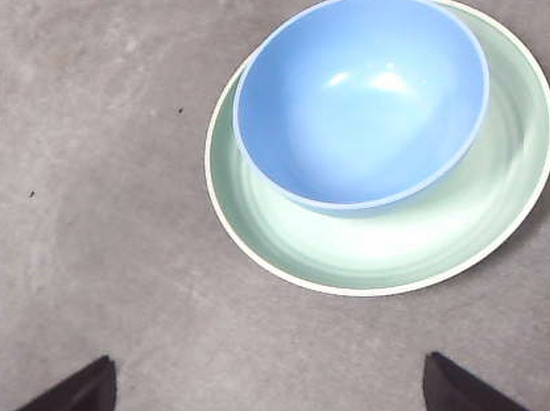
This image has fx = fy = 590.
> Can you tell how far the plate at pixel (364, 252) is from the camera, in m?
approx. 0.341 metres
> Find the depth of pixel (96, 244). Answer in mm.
approx. 393 millimetres
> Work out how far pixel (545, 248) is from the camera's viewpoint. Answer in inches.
approx. 12.6 inches
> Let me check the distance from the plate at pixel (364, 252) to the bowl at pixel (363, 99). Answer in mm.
approx. 109 millimetres
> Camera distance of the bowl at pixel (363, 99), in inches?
approx. 15.4 inches
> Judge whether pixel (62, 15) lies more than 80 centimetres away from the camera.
no
